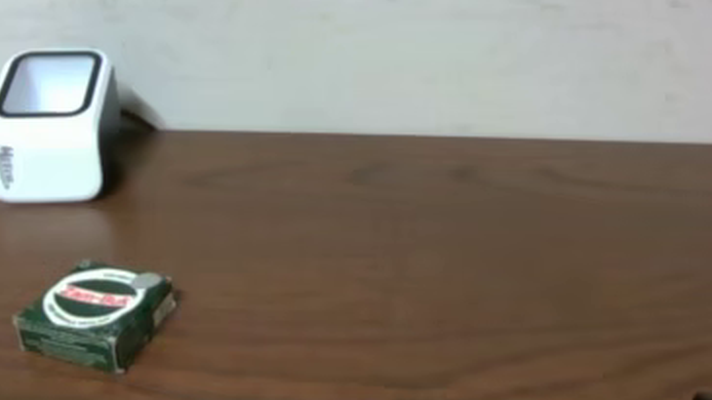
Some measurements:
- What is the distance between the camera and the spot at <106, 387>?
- Depth: 12.5 inches.
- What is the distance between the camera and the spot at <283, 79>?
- Depth: 23.4 inches.
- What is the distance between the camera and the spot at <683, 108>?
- Depth: 23.8 inches.
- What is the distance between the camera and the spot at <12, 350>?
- Depth: 13.4 inches.
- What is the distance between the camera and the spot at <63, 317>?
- Depth: 12.8 inches.
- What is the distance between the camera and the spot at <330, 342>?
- Depth: 13.9 inches.
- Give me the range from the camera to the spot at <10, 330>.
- I'd say 13.9 inches.
